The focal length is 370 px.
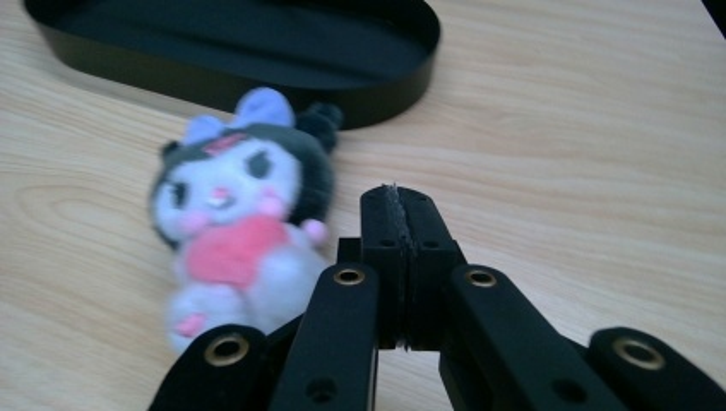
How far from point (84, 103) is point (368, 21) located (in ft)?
0.694

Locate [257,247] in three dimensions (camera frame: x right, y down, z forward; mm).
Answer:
(-33, 13, 118)

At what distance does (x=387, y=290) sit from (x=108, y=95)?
0.245m

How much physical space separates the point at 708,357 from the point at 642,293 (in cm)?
3.0

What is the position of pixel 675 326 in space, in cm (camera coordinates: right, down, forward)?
(13.1, 5.1, 15.5)

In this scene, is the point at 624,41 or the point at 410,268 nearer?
the point at 410,268

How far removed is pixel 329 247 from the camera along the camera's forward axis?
0.170 metres

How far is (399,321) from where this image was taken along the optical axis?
0.265ft

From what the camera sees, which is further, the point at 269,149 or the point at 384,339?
the point at 269,149

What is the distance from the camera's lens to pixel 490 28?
313 millimetres

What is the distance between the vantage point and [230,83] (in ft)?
0.682

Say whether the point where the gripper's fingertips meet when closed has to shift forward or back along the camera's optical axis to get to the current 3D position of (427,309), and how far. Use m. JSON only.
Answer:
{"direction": "back", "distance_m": 0.034}

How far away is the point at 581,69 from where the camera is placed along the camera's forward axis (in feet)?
0.914

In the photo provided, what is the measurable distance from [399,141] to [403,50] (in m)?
0.098

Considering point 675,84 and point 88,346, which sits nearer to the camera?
point 88,346

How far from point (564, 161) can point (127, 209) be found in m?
0.234

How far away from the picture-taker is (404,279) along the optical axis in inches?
3.15

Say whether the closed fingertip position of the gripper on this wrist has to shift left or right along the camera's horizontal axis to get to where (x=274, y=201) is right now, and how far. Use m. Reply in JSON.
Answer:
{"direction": "left", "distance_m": 0.039}

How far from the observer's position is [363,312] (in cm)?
6.3

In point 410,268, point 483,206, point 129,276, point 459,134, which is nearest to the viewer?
point 410,268

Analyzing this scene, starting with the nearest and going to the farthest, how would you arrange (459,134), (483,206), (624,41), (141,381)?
(141,381)
(483,206)
(459,134)
(624,41)

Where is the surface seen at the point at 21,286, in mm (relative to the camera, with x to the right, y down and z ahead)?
(-140, 34, 152)

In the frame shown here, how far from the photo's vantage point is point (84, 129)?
214 mm

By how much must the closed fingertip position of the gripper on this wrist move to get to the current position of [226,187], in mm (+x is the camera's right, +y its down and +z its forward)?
(-56, -13, 18)

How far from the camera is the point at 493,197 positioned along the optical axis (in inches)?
7.64

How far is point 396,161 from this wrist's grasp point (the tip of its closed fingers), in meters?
0.101

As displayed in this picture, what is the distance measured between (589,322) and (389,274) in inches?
4.77
